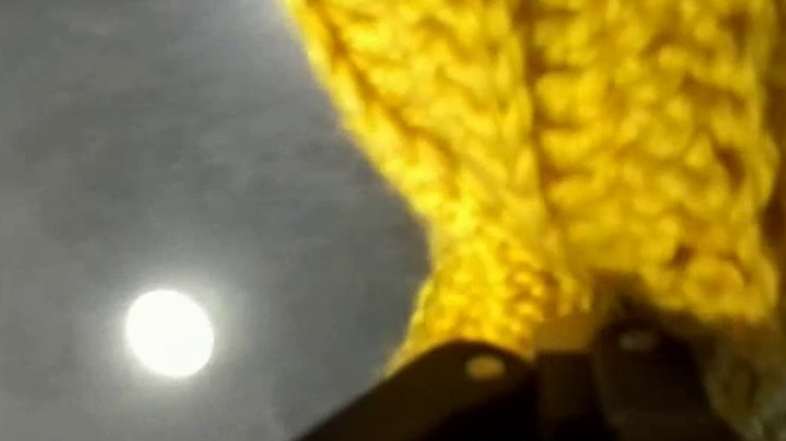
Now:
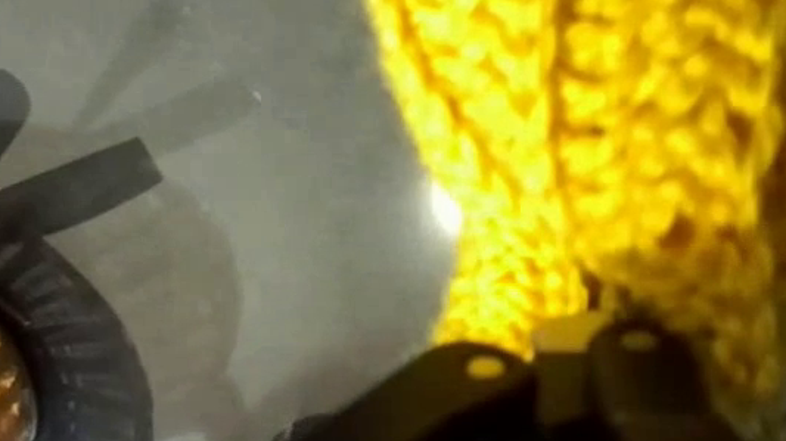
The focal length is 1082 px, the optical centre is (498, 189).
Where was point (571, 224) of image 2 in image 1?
moved
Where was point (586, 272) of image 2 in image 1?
moved
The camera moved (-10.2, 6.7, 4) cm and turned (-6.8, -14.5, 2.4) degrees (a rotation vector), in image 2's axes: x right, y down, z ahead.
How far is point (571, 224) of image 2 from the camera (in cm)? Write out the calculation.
Match in image 1: it moved, so can't triangulate
Estimated depth: about 13.8 cm
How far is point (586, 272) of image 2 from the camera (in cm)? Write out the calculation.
Match in image 1: it moved, so can't triangulate
Estimated depth: about 13.9 cm
